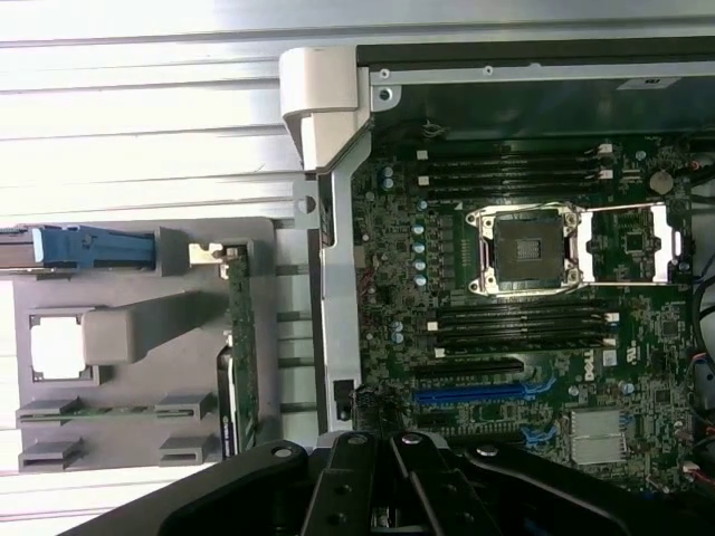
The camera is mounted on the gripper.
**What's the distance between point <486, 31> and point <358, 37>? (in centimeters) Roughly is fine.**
They're about 11 centimeters apart.

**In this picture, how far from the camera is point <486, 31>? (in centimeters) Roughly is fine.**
Depth: 37 centimeters.

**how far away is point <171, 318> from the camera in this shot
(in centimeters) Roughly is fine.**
It's roughly 30 centimeters from the lens.

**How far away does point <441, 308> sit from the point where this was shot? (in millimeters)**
359 millimeters or so.

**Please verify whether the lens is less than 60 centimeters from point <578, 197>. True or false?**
true

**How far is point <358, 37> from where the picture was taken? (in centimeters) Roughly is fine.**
Looks like 37 centimeters.

